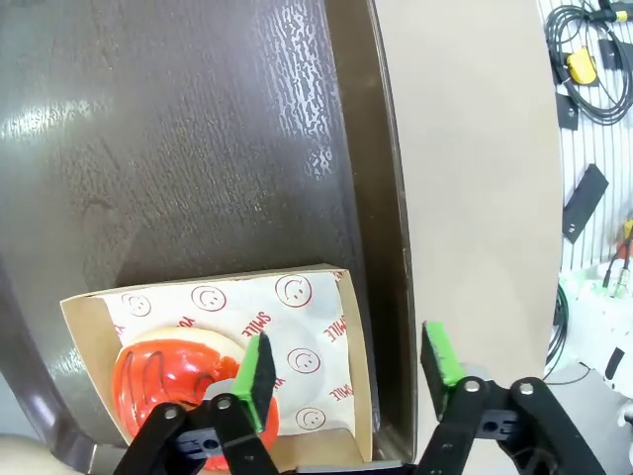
distance camera to the spot at pixel (517, 72)	35 cm
closer one (the spot at pixel (602, 145), the spot at pixel (418, 82))	the spot at pixel (418, 82)
the spot at pixel (435, 50) distance from lens	35 cm
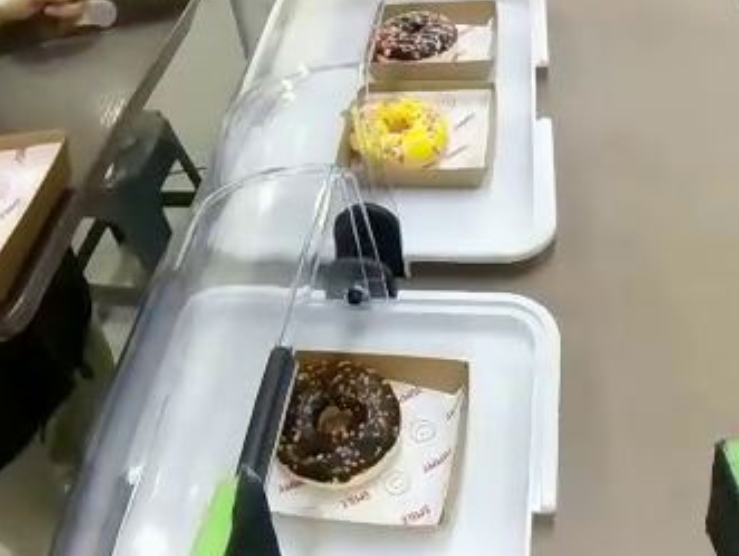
distance camera to the spot at pixel (505, 204)	70 cm
closer one (the spot at pixel (684, 39), the spot at pixel (313, 244))	the spot at pixel (313, 244)
the spot at pixel (181, 309) distance from lens	65 cm
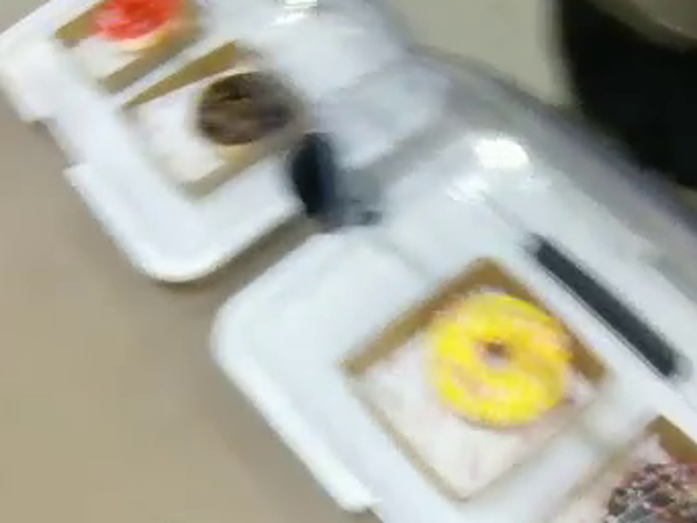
distance camera to the spot at pixel (661, 385)	49 cm
closer one (the spot at pixel (121, 513), the spot at pixel (354, 264))	the spot at pixel (121, 513)
the spot at pixel (248, 117) distance from lens	64 cm
